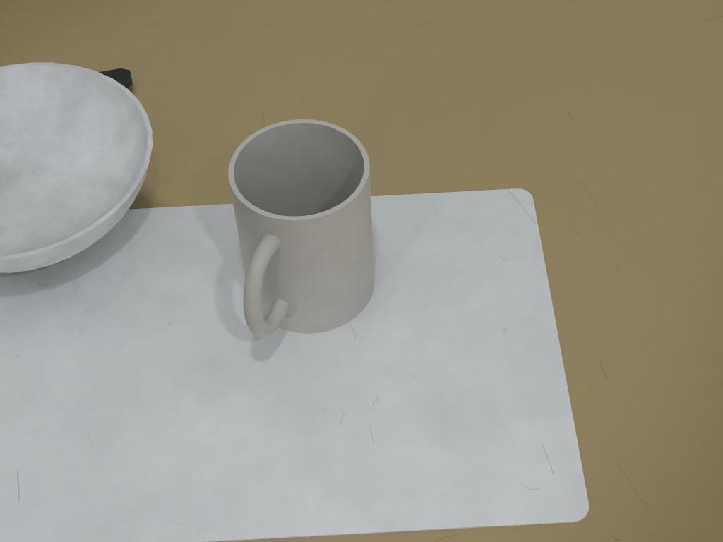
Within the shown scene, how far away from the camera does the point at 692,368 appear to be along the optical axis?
2.306ft

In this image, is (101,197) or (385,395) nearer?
(385,395)

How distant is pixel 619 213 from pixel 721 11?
0.751 ft

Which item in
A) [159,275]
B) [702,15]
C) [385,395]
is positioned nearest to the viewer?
[385,395]

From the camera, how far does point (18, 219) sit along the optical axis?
31.11 inches

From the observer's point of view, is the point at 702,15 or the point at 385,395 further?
the point at 702,15

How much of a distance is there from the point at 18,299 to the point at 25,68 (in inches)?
6.60

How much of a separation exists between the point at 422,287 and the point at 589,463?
0.154 m

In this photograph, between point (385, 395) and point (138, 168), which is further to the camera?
point (138, 168)

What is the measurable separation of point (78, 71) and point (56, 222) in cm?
10.6

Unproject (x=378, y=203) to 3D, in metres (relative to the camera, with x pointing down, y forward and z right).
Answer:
(-0.045, 0.794, 0.011)

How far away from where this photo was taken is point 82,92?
2.677 feet

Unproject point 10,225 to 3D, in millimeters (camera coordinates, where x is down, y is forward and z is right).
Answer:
(-30, 787, -230)

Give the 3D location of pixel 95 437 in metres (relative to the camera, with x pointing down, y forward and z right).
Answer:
(0.095, 0.685, -0.152)

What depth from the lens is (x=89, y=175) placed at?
81.2cm

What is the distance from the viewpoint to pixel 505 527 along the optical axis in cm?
64.2

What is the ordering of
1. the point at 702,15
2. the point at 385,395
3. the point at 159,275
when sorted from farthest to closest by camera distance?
1. the point at 702,15
2. the point at 159,275
3. the point at 385,395

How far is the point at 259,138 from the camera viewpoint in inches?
27.35

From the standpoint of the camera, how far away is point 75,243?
0.717 metres

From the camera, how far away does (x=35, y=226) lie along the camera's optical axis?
2.577 feet

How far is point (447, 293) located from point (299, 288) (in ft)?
0.334

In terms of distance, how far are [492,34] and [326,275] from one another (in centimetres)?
30.3

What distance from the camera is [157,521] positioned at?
0.650m
